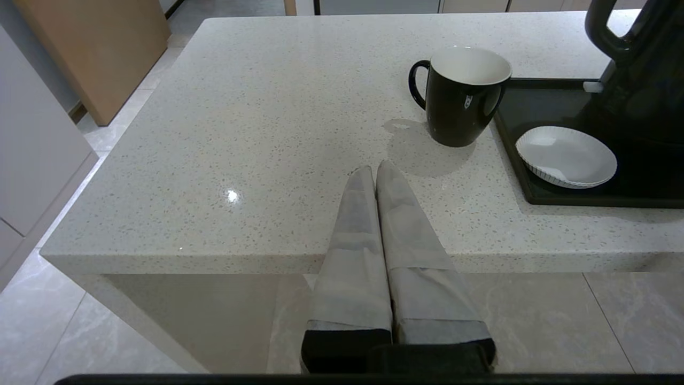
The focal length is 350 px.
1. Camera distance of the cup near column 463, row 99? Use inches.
14.9 inches
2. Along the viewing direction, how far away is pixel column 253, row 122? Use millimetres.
496 millimetres
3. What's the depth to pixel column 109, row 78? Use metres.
1.925 metres
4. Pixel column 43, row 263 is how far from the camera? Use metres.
1.346 metres
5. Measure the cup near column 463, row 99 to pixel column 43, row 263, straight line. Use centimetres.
166.1 centimetres
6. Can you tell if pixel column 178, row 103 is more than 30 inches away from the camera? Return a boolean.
false
